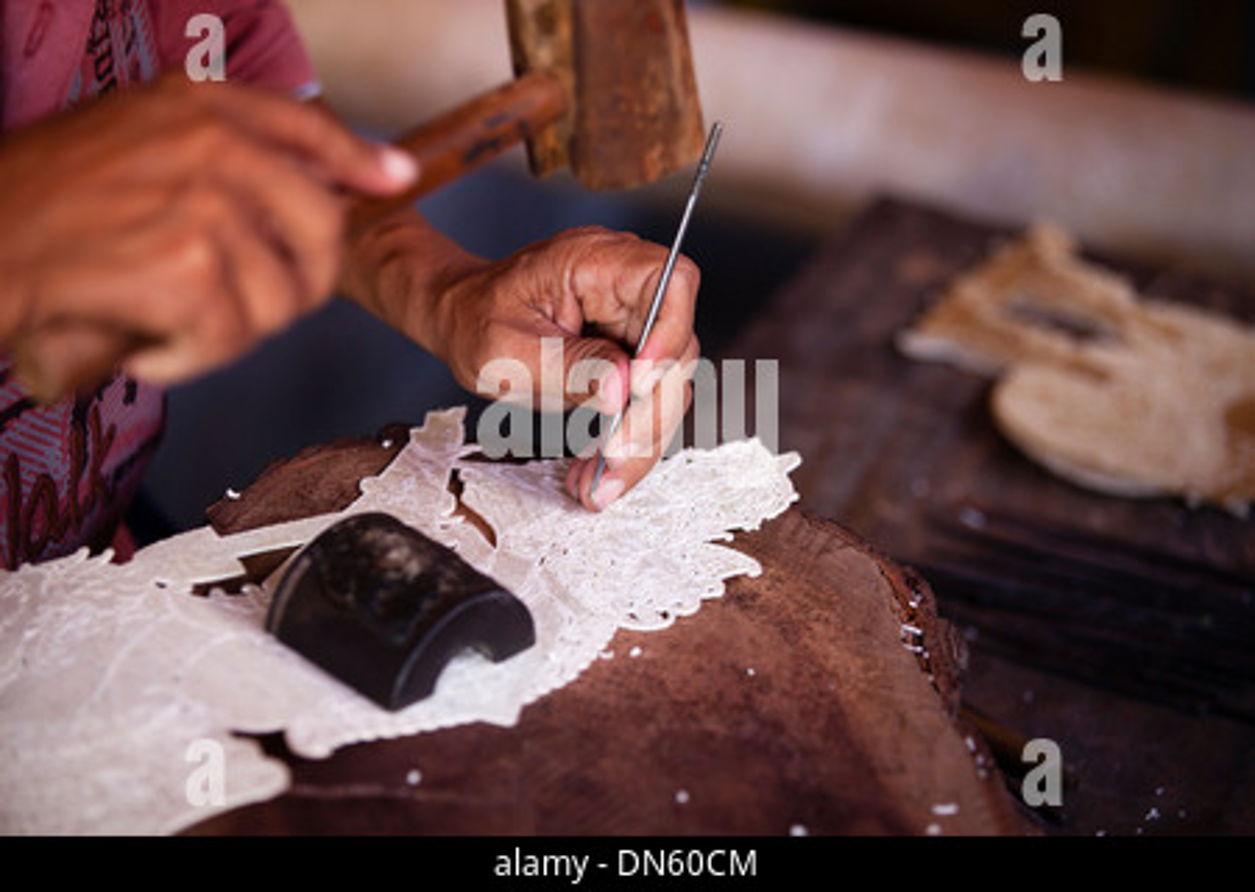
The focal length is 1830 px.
the depth at the black stone weight at pixel (391, 609)?

around 0.543 meters

Can I get the width of the black stone weight at pixel (391, 609)?

around 0.053 meters

What's the camera's distance to the pointed metal tool at pixel (665, 280)?

around 0.610 meters

